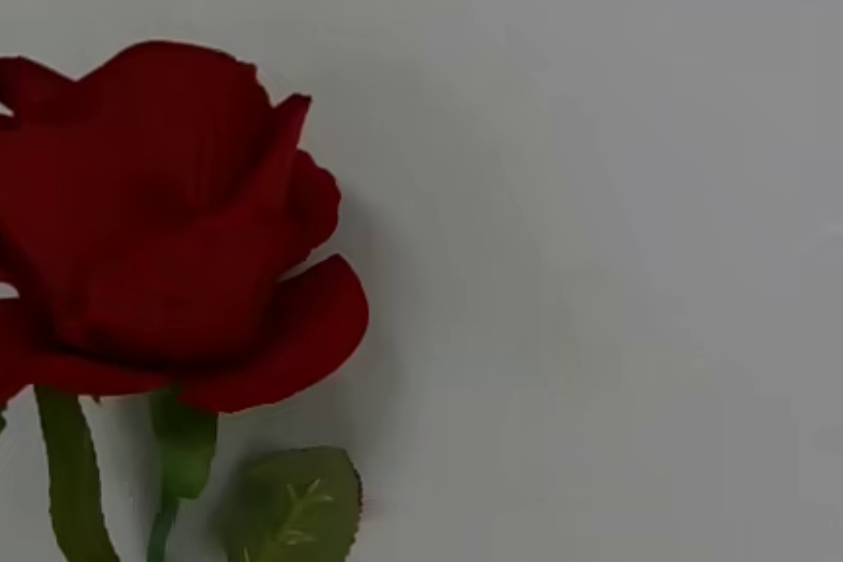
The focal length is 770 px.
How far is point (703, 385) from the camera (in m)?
0.172
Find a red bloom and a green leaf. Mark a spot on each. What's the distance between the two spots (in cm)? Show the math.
Red bloom: pixel (147, 213), depth ~ 14.0 cm
Green leaf: pixel (283, 531), depth ~ 17.0 cm
Gap across the image ~ 6.7 cm
Depth gap = 17.0 - 14.0 = 3.0 cm
Straight-line distance = sqrt(gap across the image**2 + depth gap**2) = sqrt(6.7**2 + 3.0**2) = 7.3 cm
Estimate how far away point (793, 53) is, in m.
0.168
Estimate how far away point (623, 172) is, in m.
0.177
